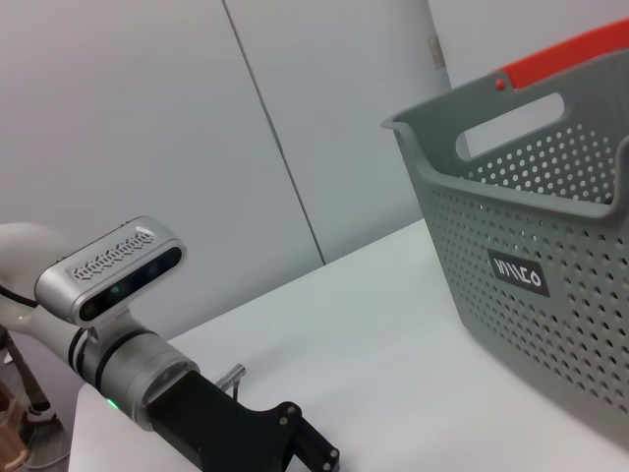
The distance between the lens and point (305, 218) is 84.8 centimeters.
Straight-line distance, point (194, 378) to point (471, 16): 56.0 centimeters.
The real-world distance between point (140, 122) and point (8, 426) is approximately 221.7 centimeters.
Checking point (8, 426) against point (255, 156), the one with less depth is point (255, 156).
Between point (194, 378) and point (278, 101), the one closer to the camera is point (194, 378).
